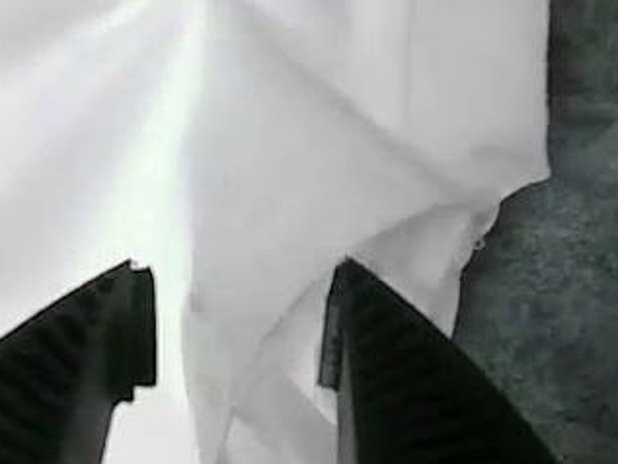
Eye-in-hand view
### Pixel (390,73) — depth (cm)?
15.6 cm

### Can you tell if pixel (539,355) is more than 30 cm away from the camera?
nope

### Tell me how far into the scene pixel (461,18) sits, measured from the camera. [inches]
6.1 in

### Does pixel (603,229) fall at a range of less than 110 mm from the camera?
nope

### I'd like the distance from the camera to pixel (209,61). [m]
0.150 m

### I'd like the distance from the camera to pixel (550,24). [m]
0.165 m

